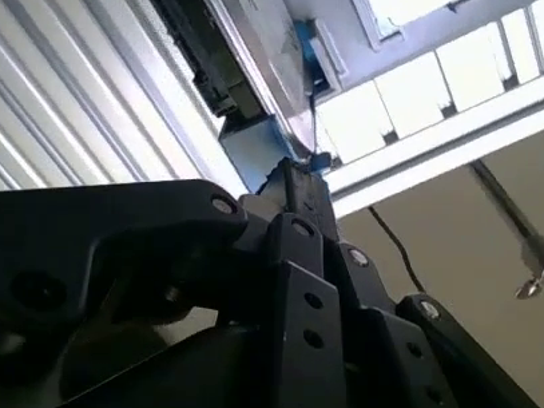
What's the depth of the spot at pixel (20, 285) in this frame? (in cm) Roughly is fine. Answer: 7 cm
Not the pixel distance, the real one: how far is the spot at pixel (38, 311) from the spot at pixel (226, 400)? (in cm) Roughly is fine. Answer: 3 cm
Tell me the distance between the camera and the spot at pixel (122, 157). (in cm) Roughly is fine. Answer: 36 cm
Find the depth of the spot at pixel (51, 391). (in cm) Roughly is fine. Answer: 7 cm
